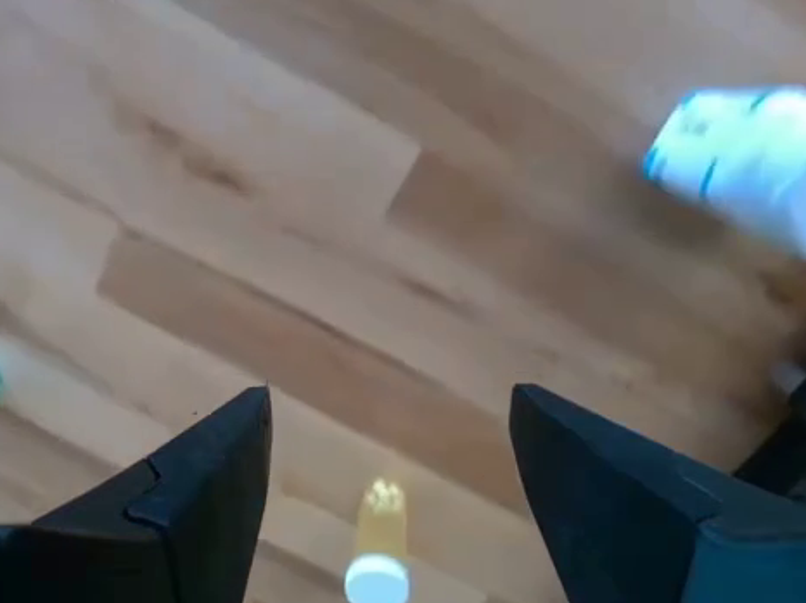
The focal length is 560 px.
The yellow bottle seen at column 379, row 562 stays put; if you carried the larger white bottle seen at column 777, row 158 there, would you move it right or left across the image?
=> left
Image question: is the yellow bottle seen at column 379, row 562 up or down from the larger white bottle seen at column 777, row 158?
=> down
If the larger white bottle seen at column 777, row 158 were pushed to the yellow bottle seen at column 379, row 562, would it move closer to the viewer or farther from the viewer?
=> farther
